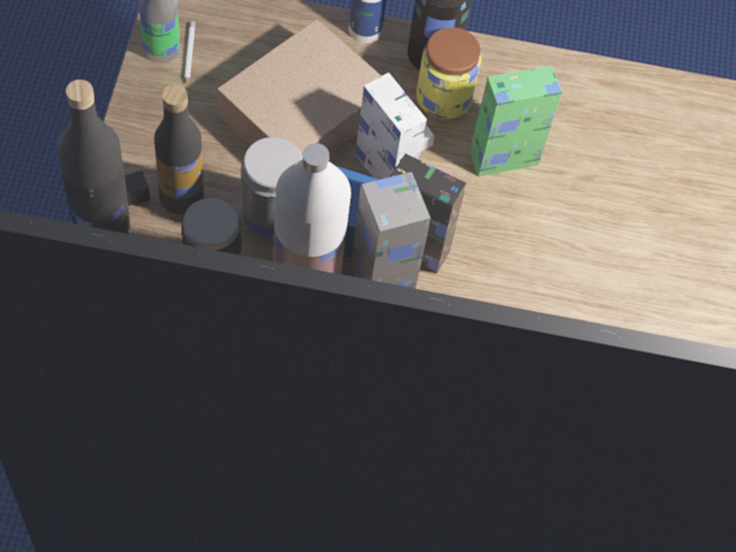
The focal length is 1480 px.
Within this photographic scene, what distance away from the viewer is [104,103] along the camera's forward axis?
116.28 inches

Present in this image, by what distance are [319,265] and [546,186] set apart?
0.403 metres

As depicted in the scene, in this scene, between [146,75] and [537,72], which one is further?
[146,75]

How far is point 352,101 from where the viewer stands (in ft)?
6.613

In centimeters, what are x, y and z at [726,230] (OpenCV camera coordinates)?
(49.2, -6.3, 203.4)

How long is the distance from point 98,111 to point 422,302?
1741 mm

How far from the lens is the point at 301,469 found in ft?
5.653

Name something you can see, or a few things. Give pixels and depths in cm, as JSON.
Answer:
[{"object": "box", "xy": [387, 127], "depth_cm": 190.6}, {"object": "bottle", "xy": [311, 212], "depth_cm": 171.2}]

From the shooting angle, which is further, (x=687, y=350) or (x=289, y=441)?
(x=289, y=441)

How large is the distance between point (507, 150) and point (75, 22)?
135.3 cm

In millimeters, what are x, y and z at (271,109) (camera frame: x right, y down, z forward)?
(-130, -225, 2000)

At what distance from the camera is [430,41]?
6.591ft

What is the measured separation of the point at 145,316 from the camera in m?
1.446

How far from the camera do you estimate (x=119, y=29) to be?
3.044m

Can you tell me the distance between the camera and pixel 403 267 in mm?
1861

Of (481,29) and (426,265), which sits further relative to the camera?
(481,29)

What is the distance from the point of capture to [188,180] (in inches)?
75.37

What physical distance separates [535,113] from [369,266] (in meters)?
0.308
